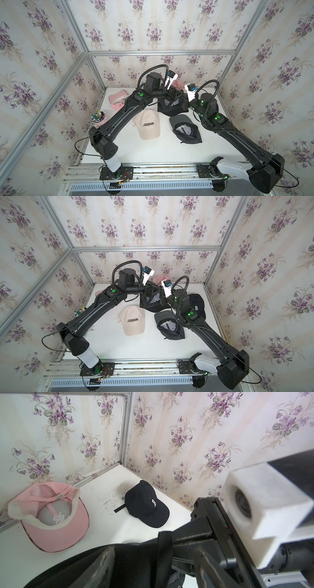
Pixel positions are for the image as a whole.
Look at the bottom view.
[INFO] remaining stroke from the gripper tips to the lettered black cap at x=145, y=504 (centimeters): 35.4
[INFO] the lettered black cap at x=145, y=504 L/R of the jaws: left
